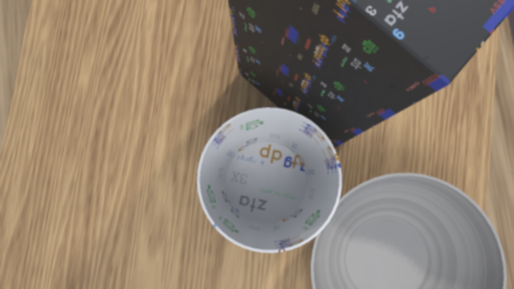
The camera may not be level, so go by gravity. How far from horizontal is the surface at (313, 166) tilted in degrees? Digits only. 83
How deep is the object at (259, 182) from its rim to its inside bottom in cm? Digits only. 9.3
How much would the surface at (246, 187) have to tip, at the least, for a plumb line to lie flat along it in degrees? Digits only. 90
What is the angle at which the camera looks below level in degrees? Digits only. 84
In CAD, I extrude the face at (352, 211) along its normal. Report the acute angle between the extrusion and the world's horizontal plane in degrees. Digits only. 43
